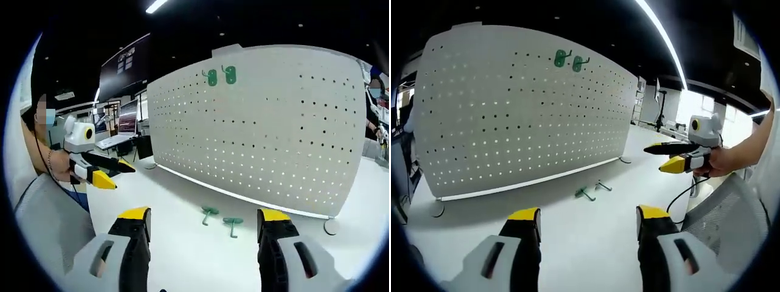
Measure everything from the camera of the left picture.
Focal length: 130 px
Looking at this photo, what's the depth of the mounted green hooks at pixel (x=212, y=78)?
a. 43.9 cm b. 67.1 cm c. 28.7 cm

c. 28.7 cm

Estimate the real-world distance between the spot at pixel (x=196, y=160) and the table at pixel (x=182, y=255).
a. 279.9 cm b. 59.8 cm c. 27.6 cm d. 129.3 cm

c. 27.6 cm

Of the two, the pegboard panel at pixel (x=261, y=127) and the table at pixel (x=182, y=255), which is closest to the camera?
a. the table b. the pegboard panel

a. the table

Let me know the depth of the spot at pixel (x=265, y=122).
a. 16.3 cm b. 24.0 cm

b. 24.0 cm

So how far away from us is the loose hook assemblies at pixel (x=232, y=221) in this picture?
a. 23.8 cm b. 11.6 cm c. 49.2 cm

a. 23.8 cm

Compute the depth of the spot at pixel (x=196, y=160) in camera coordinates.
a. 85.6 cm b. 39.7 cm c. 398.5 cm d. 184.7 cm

b. 39.7 cm

